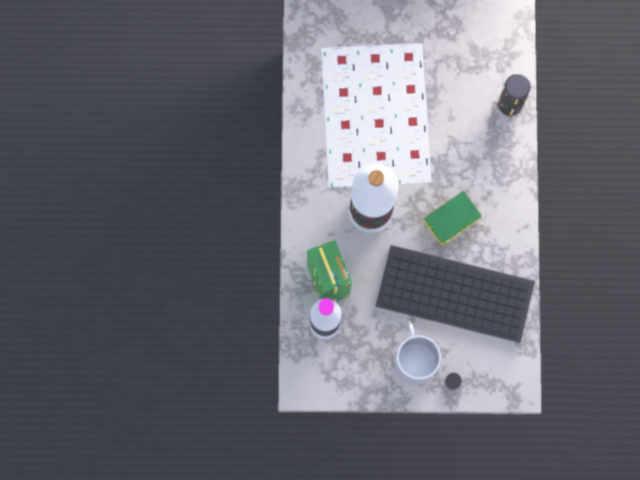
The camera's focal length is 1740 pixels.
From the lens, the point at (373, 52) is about 362 cm away.
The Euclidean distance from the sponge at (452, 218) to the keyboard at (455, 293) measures 15 cm.
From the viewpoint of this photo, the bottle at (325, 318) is 333 cm away.
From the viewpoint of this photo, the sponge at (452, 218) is 353 cm away.
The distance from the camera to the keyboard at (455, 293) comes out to 351 cm.
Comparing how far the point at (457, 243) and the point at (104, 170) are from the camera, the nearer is the point at (457, 243).
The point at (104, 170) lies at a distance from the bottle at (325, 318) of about 125 cm.
